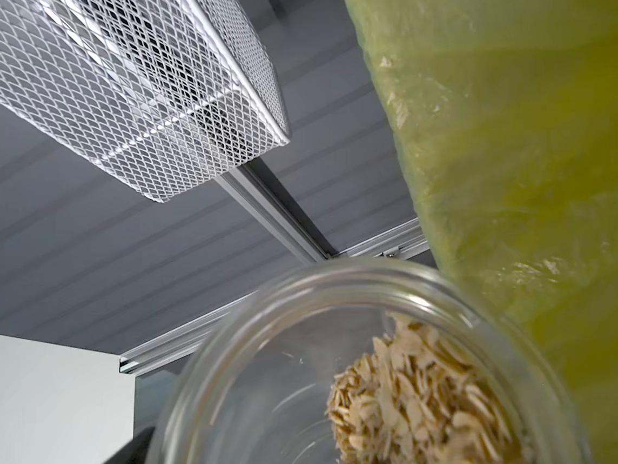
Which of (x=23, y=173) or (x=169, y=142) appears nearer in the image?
(x=169, y=142)

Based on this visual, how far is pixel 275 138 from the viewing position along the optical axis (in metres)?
0.246

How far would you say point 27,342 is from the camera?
0.656 m

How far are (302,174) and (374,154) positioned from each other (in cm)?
9.6

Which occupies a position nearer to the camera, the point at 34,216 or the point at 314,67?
the point at 314,67

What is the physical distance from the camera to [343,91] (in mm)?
382

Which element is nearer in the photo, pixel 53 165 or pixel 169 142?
pixel 169 142

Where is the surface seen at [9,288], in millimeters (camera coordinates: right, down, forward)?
(-392, 71, 533)

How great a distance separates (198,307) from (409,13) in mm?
658

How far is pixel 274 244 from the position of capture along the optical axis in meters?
0.581

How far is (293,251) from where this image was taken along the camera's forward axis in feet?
1.863

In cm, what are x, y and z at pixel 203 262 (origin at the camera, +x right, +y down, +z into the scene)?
(-15.7, 4.4, 58.1)

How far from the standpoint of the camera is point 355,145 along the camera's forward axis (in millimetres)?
450

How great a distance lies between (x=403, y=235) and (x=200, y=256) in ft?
1.096

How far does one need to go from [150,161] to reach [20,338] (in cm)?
57.9

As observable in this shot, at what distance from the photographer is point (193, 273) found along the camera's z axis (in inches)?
23.70

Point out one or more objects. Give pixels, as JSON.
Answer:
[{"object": "jar", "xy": [371, 416]}]

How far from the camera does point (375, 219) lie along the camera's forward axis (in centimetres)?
59.5
